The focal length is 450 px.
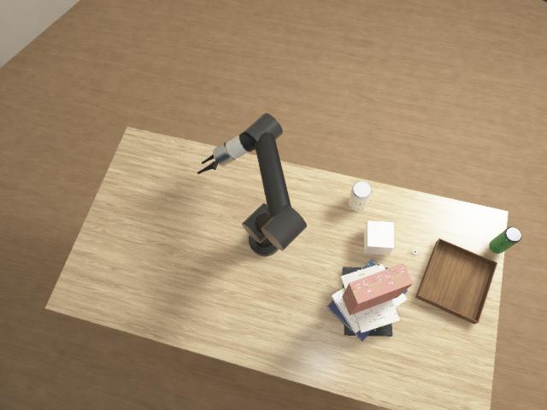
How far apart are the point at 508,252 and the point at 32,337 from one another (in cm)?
251.2

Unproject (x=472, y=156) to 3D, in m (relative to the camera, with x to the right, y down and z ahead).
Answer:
(1.141, -0.277, 2.603)

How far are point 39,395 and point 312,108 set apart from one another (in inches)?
83.82

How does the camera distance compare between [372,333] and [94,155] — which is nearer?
[372,333]

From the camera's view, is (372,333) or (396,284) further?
(372,333)

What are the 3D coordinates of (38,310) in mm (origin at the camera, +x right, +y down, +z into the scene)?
(-1232, 554, 2382)

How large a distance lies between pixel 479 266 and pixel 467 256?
0.050 m

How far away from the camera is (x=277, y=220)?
4.001ft

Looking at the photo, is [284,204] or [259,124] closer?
[284,204]

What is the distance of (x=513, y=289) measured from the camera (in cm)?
231.2

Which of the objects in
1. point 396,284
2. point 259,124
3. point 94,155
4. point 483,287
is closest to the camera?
point 396,284

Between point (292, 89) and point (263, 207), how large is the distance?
160.8 cm

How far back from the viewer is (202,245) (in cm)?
161.3

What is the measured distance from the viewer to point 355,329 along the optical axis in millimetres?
1418

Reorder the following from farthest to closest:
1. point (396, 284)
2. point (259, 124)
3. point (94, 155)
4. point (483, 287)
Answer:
point (94, 155) → point (483, 287) → point (259, 124) → point (396, 284)

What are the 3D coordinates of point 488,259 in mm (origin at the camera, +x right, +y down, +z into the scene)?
(715, 181, 1508)

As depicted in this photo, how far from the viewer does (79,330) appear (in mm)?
2332

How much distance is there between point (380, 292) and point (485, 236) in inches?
22.56

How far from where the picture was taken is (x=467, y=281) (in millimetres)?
1520

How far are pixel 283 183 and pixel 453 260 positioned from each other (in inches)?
26.85

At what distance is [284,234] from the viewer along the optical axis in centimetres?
120.7

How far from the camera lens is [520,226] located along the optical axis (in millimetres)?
2434

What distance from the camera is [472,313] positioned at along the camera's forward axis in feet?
4.854
